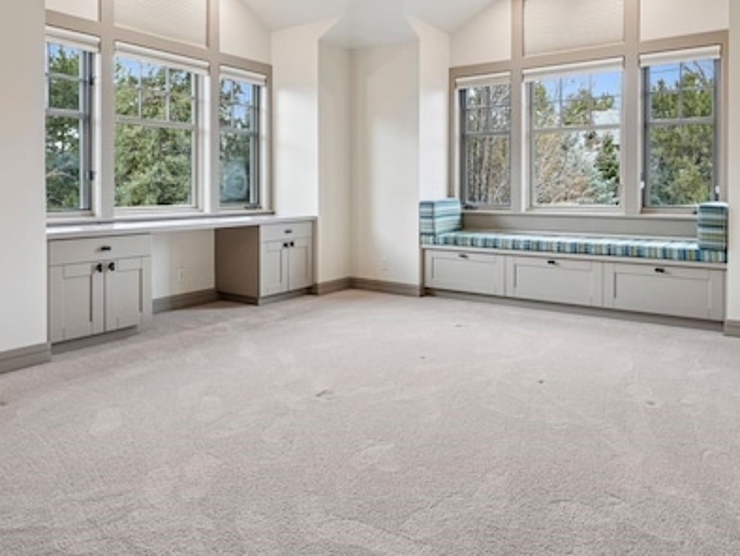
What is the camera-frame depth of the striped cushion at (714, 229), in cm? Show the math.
Edges: (713, 201), (711, 250)
Physical size parallel to the image plane ~ 38.3 cm
Size in pixels = sqrt((713 - 711)**2 + (250 - 201)**2) = 49 px
Focal length ~ 600 px
Depth = focal length * physical size / size in pixels = 600 * 38.3 / 49 = 469.0 cm
